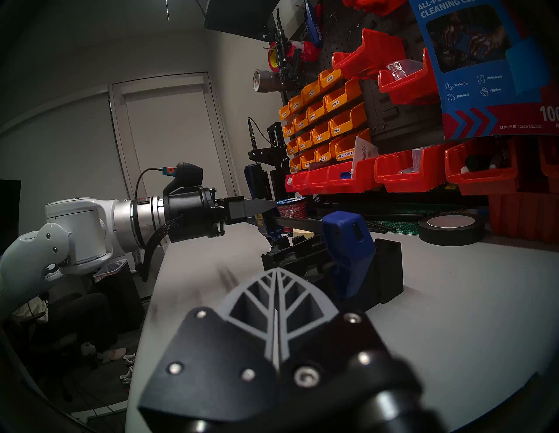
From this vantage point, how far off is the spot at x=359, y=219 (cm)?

14.3

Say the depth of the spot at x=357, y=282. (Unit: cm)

16.2

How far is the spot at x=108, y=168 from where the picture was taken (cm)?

195.2

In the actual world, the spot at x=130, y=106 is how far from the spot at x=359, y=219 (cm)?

268.4

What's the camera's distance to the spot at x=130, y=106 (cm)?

198.5

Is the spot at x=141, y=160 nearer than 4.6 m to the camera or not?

Yes.

